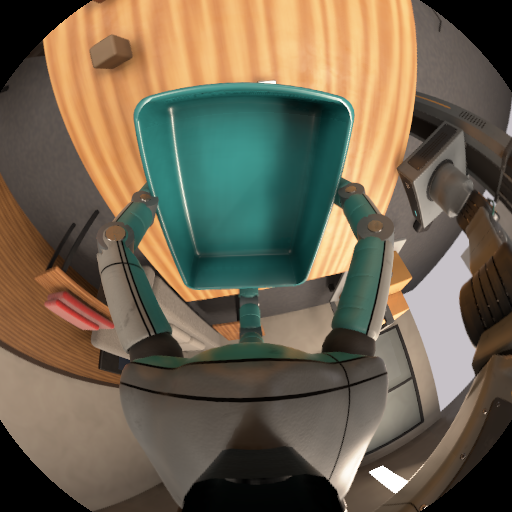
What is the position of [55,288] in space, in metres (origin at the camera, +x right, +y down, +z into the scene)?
(-1.422, 0.230, 0.718)

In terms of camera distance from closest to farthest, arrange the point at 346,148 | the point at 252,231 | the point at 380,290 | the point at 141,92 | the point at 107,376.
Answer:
the point at 380,290 < the point at 346,148 < the point at 252,231 < the point at 141,92 < the point at 107,376

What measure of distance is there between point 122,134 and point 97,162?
0.099m

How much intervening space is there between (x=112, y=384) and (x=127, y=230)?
2968 millimetres

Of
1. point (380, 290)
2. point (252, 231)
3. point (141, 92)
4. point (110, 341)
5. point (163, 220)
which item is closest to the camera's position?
point (380, 290)

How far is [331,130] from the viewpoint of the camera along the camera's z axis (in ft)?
0.276

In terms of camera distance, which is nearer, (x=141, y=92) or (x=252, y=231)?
(x=252, y=231)

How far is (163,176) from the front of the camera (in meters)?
0.097

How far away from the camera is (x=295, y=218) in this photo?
0.159m

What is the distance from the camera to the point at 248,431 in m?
0.018

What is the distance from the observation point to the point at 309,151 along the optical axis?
0.115 meters

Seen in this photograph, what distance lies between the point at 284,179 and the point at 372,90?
39.7 centimetres

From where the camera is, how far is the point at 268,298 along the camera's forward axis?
8.336 ft

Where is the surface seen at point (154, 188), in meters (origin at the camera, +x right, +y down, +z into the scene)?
(-0.057, -0.038, 0.087)

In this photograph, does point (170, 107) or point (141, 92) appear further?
point (141, 92)

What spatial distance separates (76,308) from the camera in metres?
0.770

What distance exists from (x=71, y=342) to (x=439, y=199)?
3017 mm

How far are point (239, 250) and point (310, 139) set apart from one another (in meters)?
0.121

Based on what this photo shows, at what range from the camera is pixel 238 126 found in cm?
10.0

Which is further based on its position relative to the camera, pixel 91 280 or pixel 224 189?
pixel 91 280

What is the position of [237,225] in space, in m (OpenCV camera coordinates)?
(-0.016, -0.027, 0.160)

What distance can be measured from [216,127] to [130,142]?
0.326 meters

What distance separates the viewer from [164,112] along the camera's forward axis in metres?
0.081
